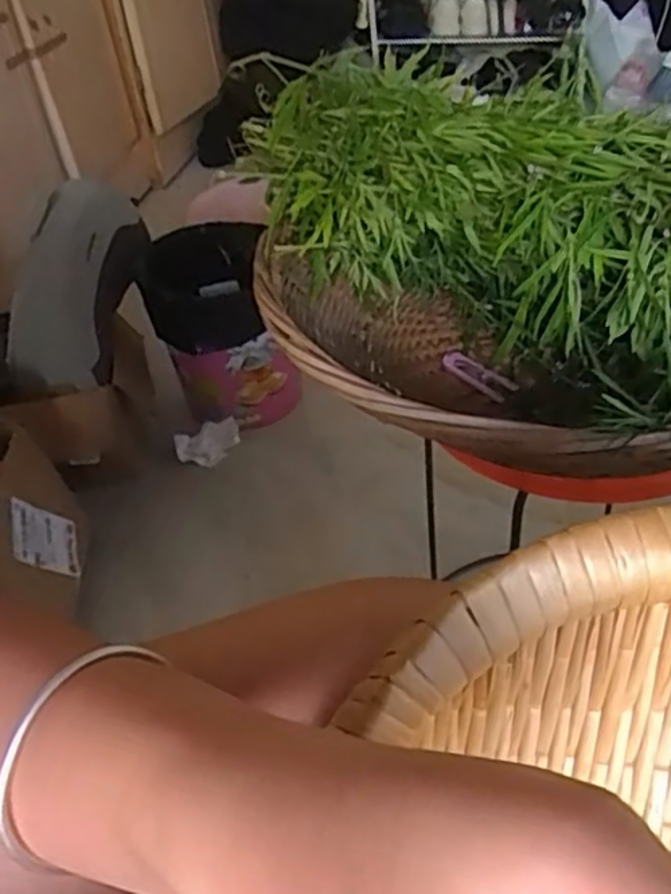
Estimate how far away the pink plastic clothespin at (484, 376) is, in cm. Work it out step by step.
Endpoints: (445, 352), (511, 392)
True size ≈ 6.2 cm
Size in pixels = sqrt((511 - 445)^2 + (392 - 352)^2) = 77 px
Focal length ≈ 770 px
Distance = focal length * true size / size in pixels = 770 * 6.2 / 77 = 62.0 cm
